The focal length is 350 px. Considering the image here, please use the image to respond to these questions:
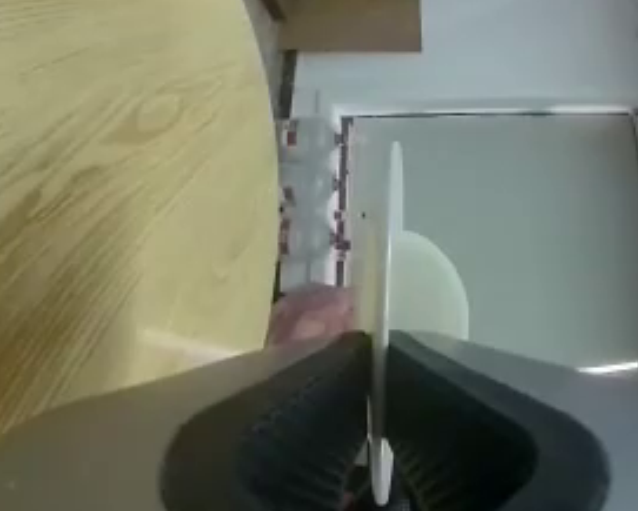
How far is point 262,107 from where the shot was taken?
0.443m

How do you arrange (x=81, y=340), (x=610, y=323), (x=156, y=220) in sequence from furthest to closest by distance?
(x=610, y=323) → (x=156, y=220) → (x=81, y=340)

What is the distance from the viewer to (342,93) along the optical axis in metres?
2.127

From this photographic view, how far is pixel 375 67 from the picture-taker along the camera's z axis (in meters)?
2.066

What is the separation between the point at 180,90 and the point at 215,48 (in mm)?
78

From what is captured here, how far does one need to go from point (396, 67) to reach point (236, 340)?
214.2 centimetres

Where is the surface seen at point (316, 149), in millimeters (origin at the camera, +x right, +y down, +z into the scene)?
(-23, -597, 1964)

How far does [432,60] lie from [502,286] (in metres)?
1.530

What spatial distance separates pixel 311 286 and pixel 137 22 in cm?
187.0

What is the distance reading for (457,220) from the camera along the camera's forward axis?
209.6 centimetres

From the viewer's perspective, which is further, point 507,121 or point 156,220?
point 507,121

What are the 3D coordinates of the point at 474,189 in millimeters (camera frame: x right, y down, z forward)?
(973, -386, 2069)

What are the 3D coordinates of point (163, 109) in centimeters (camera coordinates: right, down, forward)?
(-13.2, -11.3, 26.9)

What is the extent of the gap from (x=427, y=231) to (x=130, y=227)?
6.729 feet

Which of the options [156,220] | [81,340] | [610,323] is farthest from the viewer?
[610,323]

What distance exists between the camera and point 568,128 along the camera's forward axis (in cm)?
189.4

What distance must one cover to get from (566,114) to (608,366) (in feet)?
5.615

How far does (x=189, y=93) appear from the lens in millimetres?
296

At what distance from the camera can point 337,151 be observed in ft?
6.686

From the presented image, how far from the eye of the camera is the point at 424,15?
6.438ft

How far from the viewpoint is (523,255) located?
2.003 m

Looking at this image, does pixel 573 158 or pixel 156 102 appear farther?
pixel 573 158

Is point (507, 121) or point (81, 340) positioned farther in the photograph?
point (507, 121)
